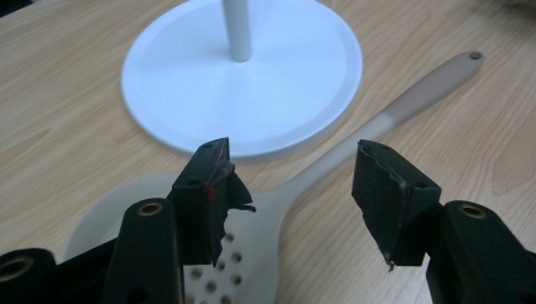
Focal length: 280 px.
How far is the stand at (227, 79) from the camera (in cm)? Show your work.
True size ≈ 20.4 cm
Endpoints: (121, 79), (360, 79)
Size in the image = 360 - 121 = 239 px
Depth = focal length * true size / size in the image = 280 * 20.4 / 239 = 23.9 cm
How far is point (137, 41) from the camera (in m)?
0.26
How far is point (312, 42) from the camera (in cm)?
25.0
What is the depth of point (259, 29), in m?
0.26
